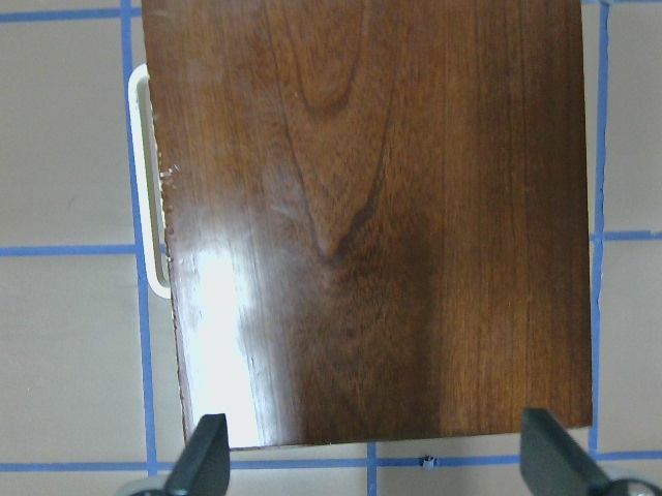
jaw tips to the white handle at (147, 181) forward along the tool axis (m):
0.196
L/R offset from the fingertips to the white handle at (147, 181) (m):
0.148 to the left
